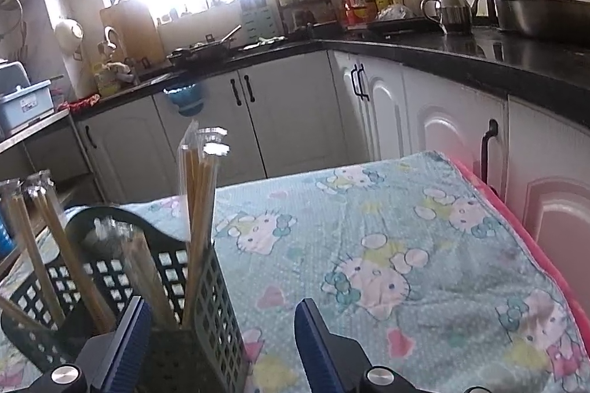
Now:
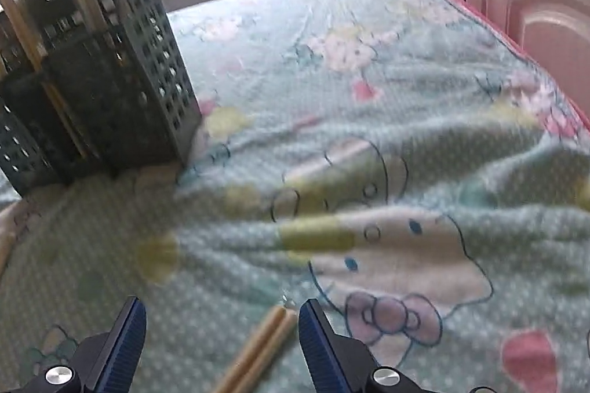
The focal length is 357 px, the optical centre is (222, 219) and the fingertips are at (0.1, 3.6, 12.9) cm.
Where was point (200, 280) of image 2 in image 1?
out of view
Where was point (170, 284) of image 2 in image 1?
out of view
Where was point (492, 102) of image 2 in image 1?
[510, 342]
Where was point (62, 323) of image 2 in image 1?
out of view
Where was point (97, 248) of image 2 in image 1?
out of view
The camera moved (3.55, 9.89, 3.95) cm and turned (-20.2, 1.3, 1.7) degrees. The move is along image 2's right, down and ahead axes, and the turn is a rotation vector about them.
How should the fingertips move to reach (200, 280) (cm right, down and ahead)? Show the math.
Match in image 1: out of view, so can't triangulate
Estimated depth ~ 17.4 cm
Right of the camera = (x - centre x) * depth / focal length = (200 - 222) * 17.4 / 357 = -1.1 cm
Down from the camera = (y - centre y) * depth / focal length = (280 - 219) * 17.4 / 357 = 3.0 cm
From the fingertips = (right, down, depth) - fingertips = (-1.1, 3.0, 17.4) - (0.1, 3.6, 12.9) = (-1.2, -0.6, 4.5) cm
Between the fingers? no
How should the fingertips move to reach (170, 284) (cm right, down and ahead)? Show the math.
Match in image 1: out of view, so can't triangulate
Estimated depth ~ 17.8 cm
Right of the camera = (x - centre x) * depth / focal length = (170 - 222) * 17.8 / 357 = -2.6 cm
Down from the camera = (y - centre y) * depth / focal length = (284 - 219) * 17.8 / 357 = 3.2 cm
From the fingertips = (right, down, depth) - fingertips = (-2.6, 3.2, 17.8) - (0.1, 3.6, 12.9) = (-2.7, -0.4, 4.9) cm
Between the fingers? no
